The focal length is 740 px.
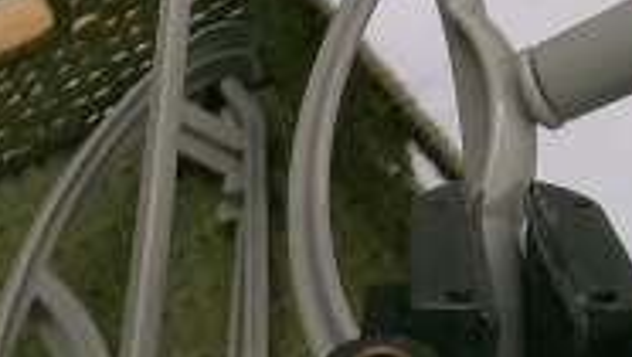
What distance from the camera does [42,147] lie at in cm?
38.4

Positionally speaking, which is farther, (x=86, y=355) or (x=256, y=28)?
(x=256, y=28)

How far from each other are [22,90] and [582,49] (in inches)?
12.29

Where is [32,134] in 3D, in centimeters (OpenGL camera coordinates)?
(-13.5, 2.1, -38.0)

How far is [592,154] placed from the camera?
1.240 feet

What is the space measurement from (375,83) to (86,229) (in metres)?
0.170

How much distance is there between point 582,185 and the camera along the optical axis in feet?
1.209

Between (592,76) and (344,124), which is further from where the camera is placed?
(344,124)

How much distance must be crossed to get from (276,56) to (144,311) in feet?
0.604

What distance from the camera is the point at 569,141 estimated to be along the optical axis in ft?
1.260

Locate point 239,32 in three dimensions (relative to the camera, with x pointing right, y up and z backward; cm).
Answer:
(-3.6, 7.2, -37.9)

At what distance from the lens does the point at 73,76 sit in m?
0.370

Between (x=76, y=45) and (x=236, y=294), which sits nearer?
(x=236, y=294)

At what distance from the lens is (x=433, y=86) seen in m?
0.408

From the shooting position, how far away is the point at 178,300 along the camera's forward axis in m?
0.339

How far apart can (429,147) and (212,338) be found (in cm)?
14.1

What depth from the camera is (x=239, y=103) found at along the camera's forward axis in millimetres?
368
